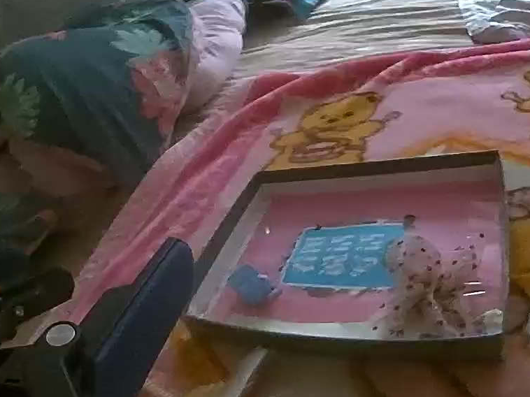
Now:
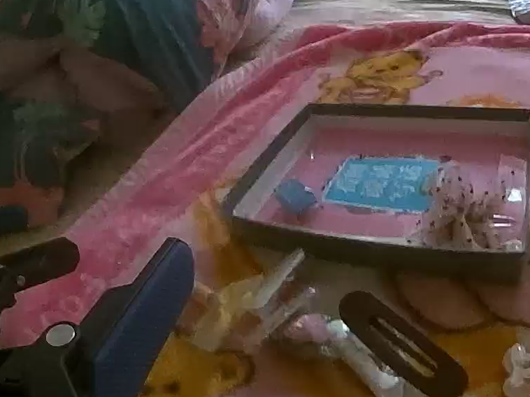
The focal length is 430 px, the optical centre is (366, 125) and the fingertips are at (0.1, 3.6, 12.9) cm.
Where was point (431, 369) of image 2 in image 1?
out of view
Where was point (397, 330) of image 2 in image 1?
out of view
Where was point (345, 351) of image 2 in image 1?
out of view
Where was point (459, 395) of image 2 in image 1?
out of view
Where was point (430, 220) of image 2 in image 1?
[394, 304]
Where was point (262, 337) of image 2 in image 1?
out of view
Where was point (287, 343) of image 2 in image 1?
out of view
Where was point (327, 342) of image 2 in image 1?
out of view
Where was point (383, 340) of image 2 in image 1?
out of view
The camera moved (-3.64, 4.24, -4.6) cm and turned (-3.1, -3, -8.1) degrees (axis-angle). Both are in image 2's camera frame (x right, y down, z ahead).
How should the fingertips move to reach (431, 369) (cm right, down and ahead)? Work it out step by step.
In image 1: out of view, so can't triangulate
Depth by eye ≈ 24.8 cm
Right of the camera ≈ 4.3 cm
Down from the camera ≈ 16.0 cm
Offset = (right, down, depth) - fingertips = (4.3, 16.0, 24.8) - (0.1, 3.6, 12.9) = (4.2, 12.4, 11.9) cm
Would the fingertips close on that exact spot? no
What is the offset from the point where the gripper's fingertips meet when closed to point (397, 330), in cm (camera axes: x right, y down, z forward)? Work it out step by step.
In image 1: out of view, so can't triangulate
Depth by eye ≈ 26.6 cm
Right of the camera ≈ 2.1 cm
Down from the camera ≈ 13.8 cm
Offset = (right, down, depth) - fingertips = (2.1, 13.8, 26.6) - (0.1, 3.6, 12.9) = (2.0, 10.2, 13.7) cm
Would the fingertips close on that exact spot? no
